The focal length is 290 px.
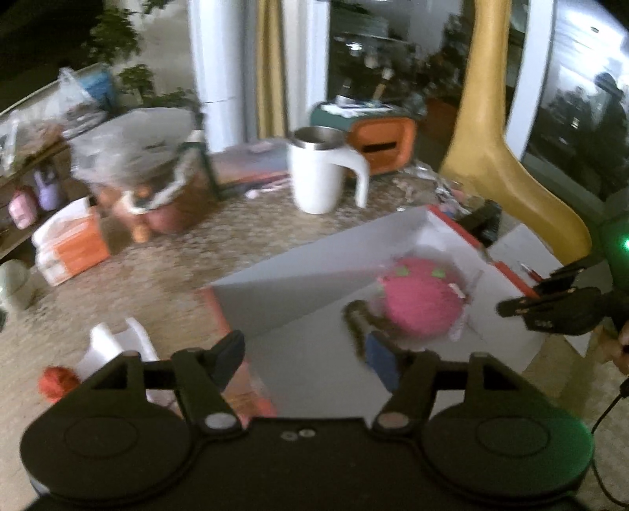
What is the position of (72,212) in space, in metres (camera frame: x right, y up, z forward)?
(-0.396, 0.093, 0.366)

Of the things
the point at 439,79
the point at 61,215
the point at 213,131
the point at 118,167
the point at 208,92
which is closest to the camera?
the point at 118,167

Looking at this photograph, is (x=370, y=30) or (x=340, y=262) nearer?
(x=340, y=262)

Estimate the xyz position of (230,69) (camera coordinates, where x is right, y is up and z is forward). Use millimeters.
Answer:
(-434, 1099, 1307)

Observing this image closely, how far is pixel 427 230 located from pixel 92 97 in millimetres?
1716

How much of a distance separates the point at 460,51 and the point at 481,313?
140.59 inches

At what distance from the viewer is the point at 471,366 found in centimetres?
7.8

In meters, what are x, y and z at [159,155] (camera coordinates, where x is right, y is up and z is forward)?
(-0.214, 0.161, 0.359)

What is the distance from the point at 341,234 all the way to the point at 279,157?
0.34 m

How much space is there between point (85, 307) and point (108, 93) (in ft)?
5.22

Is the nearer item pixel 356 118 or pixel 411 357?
pixel 411 357

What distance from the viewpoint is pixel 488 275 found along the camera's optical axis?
0.29m

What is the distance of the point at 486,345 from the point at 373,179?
0.42 meters

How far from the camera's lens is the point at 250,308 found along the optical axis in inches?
11.46

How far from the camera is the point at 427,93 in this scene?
2.41 m

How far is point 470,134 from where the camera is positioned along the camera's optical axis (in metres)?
0.79

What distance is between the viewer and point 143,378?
73 millimetres

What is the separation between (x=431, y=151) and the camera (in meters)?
2.19

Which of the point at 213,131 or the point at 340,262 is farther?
the point at 213,131

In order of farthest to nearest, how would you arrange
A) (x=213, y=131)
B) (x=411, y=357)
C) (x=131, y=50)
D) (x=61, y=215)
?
(x=213, y=131) → (x=131, y=50) → (x=61, y=215) → (x=411, y=357)

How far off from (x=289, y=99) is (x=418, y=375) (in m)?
1.77

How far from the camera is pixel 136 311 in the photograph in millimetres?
351

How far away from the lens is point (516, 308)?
0.802 feet
